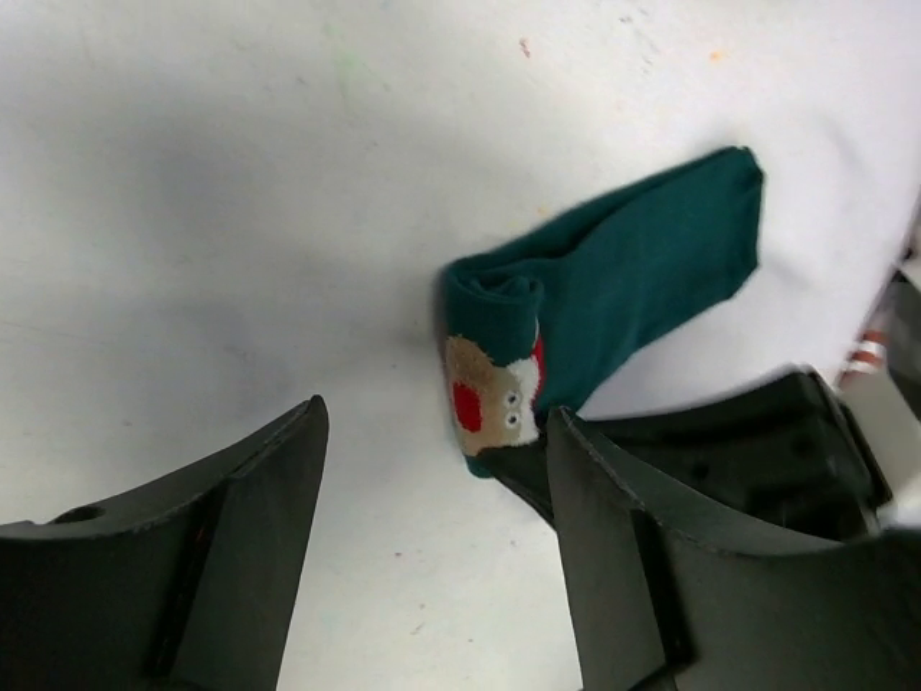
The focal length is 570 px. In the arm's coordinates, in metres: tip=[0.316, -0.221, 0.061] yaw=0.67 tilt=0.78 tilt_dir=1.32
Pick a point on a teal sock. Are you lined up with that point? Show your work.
Teal sock: at (612, 305)
Where the gripper would land if lowered vertically: (344, 347)
Gap right in the picture ≈ 0.122 m
Gap up in the picture ≈ -0.009 m, ignoring height (the point only appears above the landing spot because of the viewpoint)
Picture right, in the arm's axes = (cos(yaw), sin(yaw)) = (cos(0.67), sin(0.67)) = (0.784, 0.621)
Picture up, in the arm's axes = (-sin(yaw), cos(yaw)) = (-0.621, 0.784)
Move = gap right × picture right + gap up × picture up = 0.122 × (0.784, 0.621) + (-0.009) × (-0.621, 0.784) = (0.101, 0.069) m
New position = tip + move = (0.316, -0.221) + (0.101, 0.069) = (0.417, -0.152) m
Length of the move = √(0.101² + 0.069²) = 0.122 m
Lined up (within 0.02 m)? 0.122 ≥ 0.02, so no
